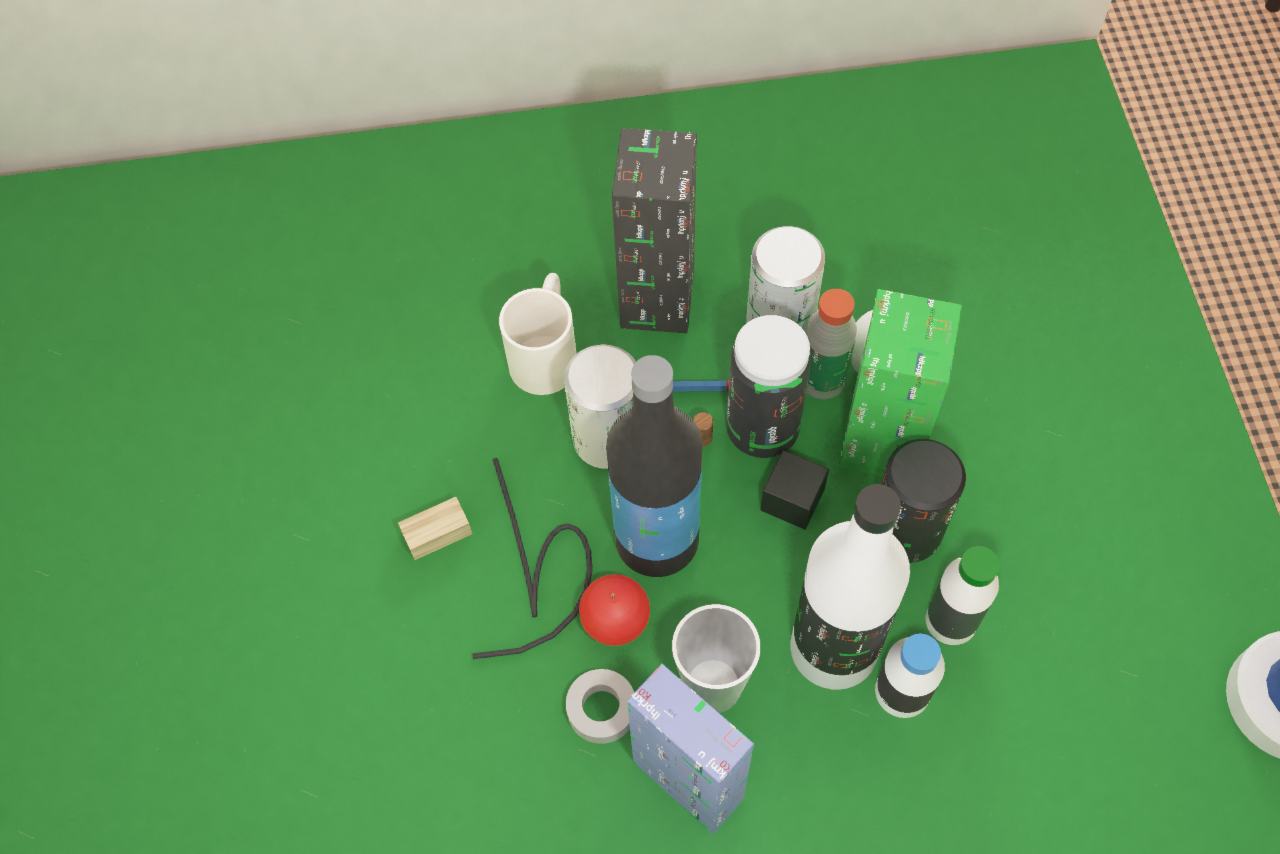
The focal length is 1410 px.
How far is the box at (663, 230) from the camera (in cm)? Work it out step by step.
Actual size ≈ 7.0 cm
Edges: (614, 230), (694, 231)
Size in the image = √((694 - 614)² + (231 - 230)²) = 80 px
Depth = focal length × actual size / size in the image = 1410 × 7.0 / 80 = 123.4 cm
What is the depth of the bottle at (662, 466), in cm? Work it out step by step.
Actual size ≈ 7.2 cm
Edges: (608, 466), (701, 466)
Size in the image = 701 - 608 = 93 px
Depth = focal length × actual size / size in the image = 1410 × 7.2 / 93 = 109.2 cm
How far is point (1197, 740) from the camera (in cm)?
117.9
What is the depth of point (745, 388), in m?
1.202
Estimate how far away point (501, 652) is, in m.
1.223
